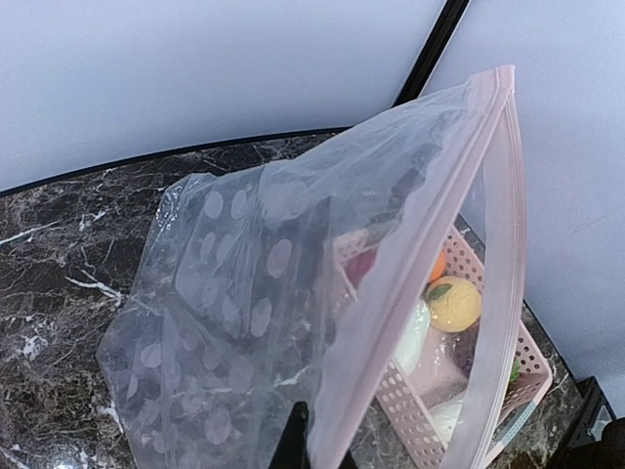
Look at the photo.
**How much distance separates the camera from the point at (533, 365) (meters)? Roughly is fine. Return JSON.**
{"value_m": 0.34}

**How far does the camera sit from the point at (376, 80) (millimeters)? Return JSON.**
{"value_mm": 638}

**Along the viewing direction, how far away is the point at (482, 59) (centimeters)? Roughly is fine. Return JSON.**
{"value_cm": 53}

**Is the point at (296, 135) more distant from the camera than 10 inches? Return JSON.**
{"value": true}

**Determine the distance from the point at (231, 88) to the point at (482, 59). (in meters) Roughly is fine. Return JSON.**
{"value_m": 0.48}

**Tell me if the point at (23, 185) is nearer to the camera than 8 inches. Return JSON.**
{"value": false}

